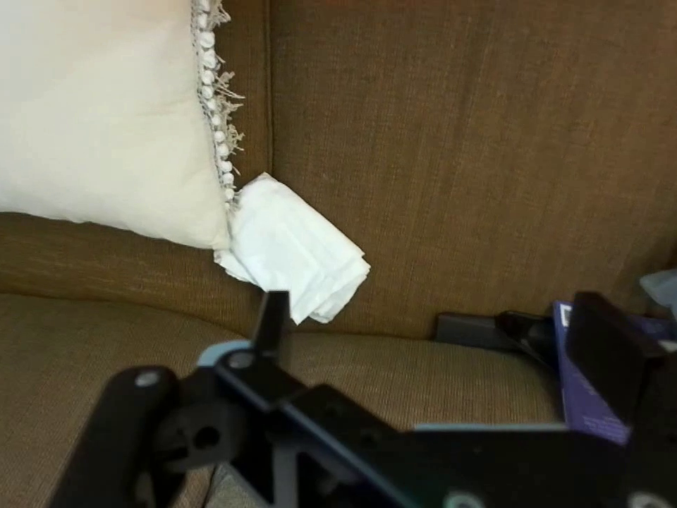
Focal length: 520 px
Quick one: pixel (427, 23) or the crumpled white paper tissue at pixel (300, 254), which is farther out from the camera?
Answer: the crumpled white paper tissue at pixel (300, 254)
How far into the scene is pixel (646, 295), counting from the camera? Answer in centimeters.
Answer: about 65.0 centimeters
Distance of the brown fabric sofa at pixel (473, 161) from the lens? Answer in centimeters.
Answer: about 62.4 centimeters
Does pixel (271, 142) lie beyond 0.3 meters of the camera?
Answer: yes
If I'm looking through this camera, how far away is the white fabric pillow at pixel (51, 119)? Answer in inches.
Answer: about 22.2 inches
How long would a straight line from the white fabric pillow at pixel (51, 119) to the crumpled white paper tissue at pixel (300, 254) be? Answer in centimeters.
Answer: about 32.8 centimeters
